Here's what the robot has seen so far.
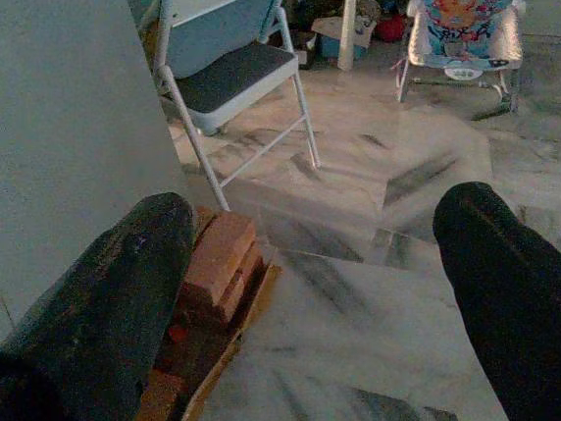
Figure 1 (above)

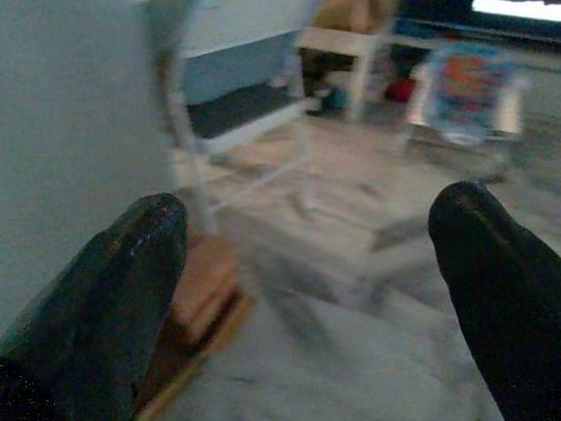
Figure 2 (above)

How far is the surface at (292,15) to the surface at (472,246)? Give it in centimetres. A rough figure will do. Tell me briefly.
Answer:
Approximately 98 centimetres.
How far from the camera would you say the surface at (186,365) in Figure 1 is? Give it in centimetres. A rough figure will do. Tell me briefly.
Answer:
The surface at (186,365) in Figure 1 sits about 85 centimetres away.
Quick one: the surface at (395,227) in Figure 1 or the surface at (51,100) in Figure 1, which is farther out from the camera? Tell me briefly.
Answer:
The surface at (395,227) in Figure 1 is the farther one.
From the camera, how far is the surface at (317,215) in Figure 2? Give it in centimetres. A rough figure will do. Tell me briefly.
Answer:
130 centimetres or so.
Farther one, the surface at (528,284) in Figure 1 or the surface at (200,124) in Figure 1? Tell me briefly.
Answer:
The surface at (200,124) in Figure 1 is more distant.
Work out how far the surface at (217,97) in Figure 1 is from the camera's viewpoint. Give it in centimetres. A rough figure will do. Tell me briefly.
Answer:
I'd say 89 centimetres.
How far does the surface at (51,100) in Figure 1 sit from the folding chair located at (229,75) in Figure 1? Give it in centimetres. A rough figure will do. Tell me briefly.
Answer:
My estimate is 58 centimetres.
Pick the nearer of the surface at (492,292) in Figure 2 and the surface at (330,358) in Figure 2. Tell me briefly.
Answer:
The surface at (492,292) in Figure 2 is the nearer one.
